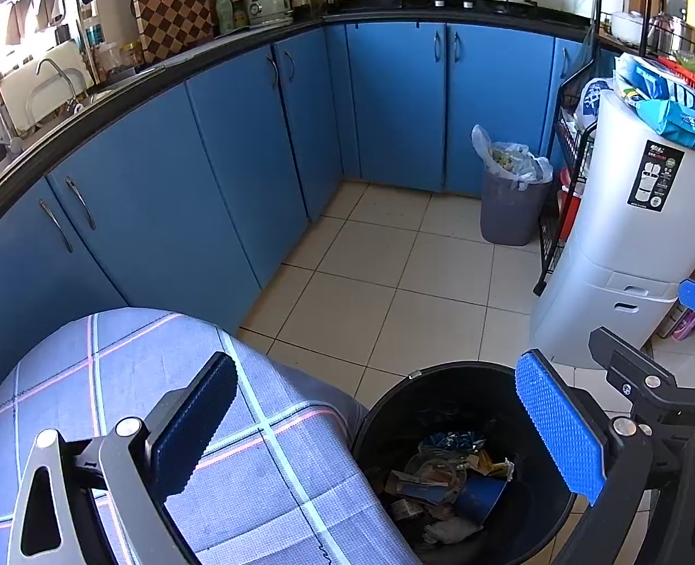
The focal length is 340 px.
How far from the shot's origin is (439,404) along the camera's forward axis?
1.271 ft

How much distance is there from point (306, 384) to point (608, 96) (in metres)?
0.70

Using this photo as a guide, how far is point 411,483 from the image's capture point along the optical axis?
16.16 inches

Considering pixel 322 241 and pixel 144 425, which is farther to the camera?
pixel 322 241

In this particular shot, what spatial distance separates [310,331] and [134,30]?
1196 millimetres

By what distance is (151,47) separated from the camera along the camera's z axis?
776 millimetres

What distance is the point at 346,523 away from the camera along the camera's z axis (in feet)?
0.61

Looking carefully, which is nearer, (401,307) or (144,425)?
(144,425)

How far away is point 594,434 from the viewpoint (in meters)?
0.06

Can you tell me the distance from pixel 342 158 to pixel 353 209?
25.4 cm

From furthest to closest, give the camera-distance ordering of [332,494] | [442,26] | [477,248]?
1. [477,248]
2. [442,26]
3. [332,494]

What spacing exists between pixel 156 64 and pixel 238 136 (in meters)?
0.40

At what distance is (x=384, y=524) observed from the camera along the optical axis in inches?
7.20

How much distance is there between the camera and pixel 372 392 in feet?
2.88

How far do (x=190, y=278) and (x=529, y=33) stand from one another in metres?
1.26

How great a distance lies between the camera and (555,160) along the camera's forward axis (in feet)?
3.23

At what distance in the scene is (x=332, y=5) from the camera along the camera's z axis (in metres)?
1.25

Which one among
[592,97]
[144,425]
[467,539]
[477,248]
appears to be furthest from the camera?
[477,248]

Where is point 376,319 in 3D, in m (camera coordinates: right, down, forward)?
(0.088, 0.112, 1.038)

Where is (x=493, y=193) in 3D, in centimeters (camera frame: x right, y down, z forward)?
(49.4, -30.0, 105.6)

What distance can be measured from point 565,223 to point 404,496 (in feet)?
2.61

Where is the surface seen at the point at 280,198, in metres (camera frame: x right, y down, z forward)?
(-0.224, -0.275, 1.090)

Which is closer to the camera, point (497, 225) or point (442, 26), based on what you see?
point (442, 26)
